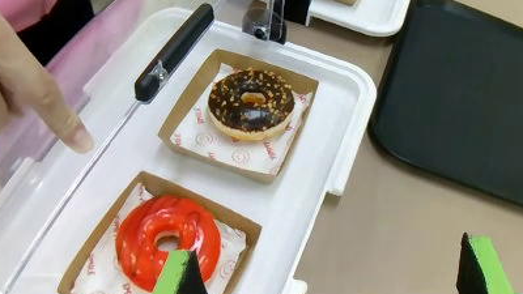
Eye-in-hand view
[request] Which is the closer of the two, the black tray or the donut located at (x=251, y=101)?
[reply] the donut
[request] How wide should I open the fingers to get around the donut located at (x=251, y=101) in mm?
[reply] about 92 mm
